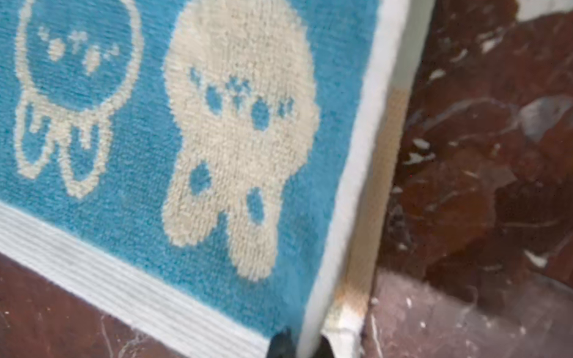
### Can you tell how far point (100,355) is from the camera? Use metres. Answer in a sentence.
The z-distance from the camera to point (100,355) is 0.198 m.

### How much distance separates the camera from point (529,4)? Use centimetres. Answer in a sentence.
The camera sees point (529,4) at a depth of 8.0 cm.

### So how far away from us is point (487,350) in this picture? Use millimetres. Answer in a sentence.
Along the camera's viewing axis, point (487,350) is 112 mm out.

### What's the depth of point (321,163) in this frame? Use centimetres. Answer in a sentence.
Along the camera's viewing axis, point (321,163) is 10.4 cm out.

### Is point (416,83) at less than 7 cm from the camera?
no

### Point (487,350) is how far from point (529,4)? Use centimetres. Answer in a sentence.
The distance from point (529,4) to point (487,350) is 8.1 cm.

